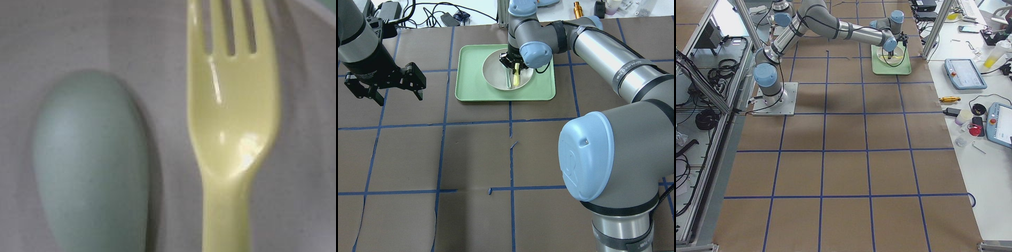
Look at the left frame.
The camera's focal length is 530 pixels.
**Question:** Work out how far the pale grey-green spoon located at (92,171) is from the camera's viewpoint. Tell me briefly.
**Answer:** I'd say 15.9 centimetres.

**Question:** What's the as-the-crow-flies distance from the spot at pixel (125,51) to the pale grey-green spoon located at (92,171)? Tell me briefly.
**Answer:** It's about 3.8 centimetres.

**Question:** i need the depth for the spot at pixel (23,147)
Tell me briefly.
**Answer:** It's 17.4 centimetres away.

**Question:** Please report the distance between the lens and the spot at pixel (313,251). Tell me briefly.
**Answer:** 17.0 centimetres, roughly.

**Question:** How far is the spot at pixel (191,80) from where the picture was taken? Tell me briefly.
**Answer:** Roughly 15.5 centimetres.

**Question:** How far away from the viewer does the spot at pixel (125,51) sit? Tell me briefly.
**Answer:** Maybe 16.5 centimetres.

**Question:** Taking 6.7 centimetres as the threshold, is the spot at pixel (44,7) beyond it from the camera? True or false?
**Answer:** True

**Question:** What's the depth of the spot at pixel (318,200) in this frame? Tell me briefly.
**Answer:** The camera is 16.7 centimetres from the spot at pixel (318,200).

